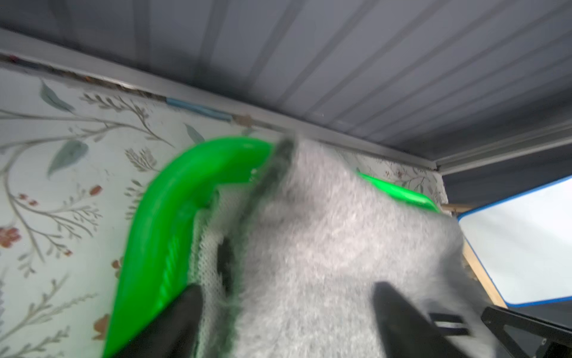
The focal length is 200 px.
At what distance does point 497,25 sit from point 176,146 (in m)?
0.345

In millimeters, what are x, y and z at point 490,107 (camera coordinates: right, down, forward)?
(355, -115, 347)

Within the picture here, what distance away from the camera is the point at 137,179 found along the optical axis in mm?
178

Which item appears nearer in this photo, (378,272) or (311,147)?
(311,147)

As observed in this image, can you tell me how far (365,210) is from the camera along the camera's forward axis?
6.32 inches

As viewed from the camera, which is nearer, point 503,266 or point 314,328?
point 314,328

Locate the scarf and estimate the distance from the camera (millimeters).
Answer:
(325, 248), 146 millimeters

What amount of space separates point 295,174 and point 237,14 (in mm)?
152

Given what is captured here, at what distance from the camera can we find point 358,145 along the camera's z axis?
41.0 centimetres

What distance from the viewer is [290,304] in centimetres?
12.5

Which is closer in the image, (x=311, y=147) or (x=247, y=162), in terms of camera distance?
(x=311, y=147)

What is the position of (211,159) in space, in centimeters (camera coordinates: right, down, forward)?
(-4.6, -1.1, 12.4)

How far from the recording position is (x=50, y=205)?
0.146 m

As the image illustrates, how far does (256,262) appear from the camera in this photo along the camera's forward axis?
115 millimetres

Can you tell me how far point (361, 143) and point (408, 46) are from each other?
212 mm

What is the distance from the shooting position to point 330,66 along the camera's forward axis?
0.238 m

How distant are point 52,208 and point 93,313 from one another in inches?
3.04

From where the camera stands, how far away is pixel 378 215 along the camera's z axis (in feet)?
0.561
